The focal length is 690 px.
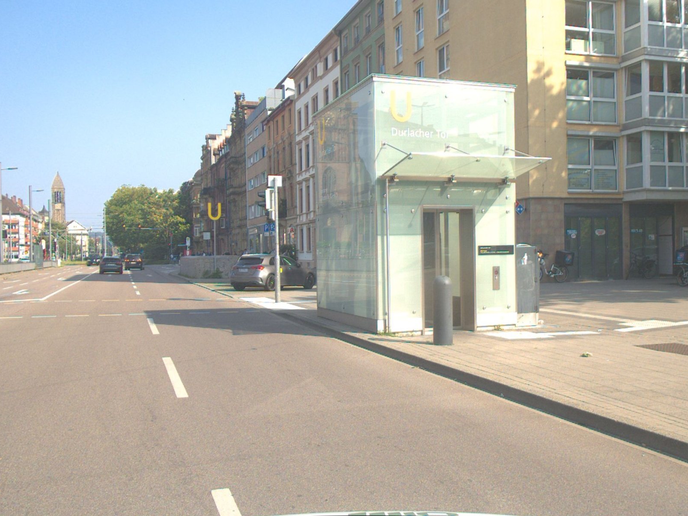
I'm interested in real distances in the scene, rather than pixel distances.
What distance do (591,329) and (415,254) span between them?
12.9ft

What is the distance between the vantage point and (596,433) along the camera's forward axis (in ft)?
19.6

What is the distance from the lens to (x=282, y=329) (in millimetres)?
14520

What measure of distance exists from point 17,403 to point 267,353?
13.3ft

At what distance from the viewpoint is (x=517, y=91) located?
12.7m

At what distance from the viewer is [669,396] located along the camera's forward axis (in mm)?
7021

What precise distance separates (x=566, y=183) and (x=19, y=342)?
2176cm

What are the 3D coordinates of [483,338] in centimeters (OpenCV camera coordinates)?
(241, 133, 1192)

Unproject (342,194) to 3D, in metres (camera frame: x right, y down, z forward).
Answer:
(-0.03, -1.16, 13.33)

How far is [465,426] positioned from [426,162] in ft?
17.8

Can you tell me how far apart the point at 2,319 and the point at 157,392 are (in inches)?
430

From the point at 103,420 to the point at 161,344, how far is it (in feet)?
18.0

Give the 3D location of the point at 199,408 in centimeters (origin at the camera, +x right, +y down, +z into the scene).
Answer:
(-150, 149, 726)

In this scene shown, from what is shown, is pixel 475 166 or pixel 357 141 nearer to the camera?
pixel 475 166

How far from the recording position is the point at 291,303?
2222 cm

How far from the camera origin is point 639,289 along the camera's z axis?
23463 mm

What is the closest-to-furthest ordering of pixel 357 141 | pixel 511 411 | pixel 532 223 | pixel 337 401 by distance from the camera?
pixel 511 411 → pixel 337 401 → pixel 357 141 → pixel 532 223

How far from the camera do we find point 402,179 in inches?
462

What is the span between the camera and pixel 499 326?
1252 cm

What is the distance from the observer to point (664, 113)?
91.5ft

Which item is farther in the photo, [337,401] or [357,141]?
[357,141]

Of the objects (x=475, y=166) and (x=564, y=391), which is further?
(x=475, y=166)

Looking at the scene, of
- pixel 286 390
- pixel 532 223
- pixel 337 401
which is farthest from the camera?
pixel 532 223
